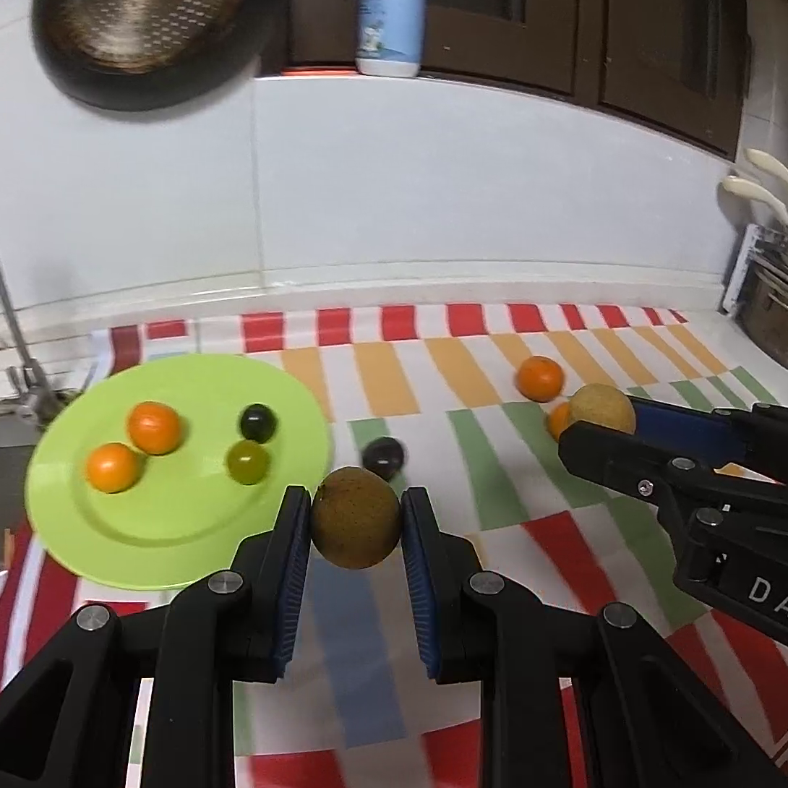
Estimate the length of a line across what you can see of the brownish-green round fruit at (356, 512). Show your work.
Physical size ≈ 2.9 cm
Edge pixels: (356, 467), (356, 570)
Size in the image = 570 - 467 = 103 px
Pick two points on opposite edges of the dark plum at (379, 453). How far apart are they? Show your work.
Physical size ≈ 2.8 cm
Edge pixels: (366, 445), (403, 467)
Size in the image = sqrt((403 - 366)^2 + (467 - 445)^2) = 43 px
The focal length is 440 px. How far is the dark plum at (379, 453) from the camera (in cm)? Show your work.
Distance from the camera = focal length * physical size / size in the image = 440 * 2.8 / 43 = 28.7 cm
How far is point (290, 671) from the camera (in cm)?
18.6
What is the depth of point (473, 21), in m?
0.348
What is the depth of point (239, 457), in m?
0.268
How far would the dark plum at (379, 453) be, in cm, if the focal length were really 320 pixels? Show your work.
Distance from the camera = focal length * physical size / size in the image = 320 * 2.8 / 43 = 20.8 cm
